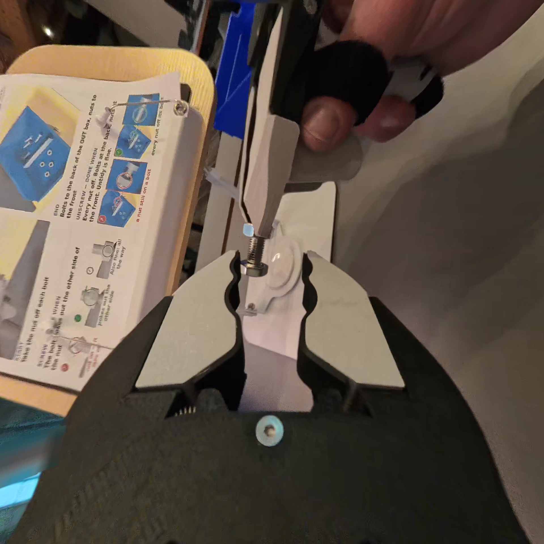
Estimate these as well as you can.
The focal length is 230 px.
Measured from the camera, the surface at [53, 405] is 19.4 cm away.
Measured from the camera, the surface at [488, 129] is 16.6 cm away.
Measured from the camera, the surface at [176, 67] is 21.3 cm away.
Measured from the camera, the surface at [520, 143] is 15.1 cm away.
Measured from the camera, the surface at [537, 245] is 13.7 cm away.
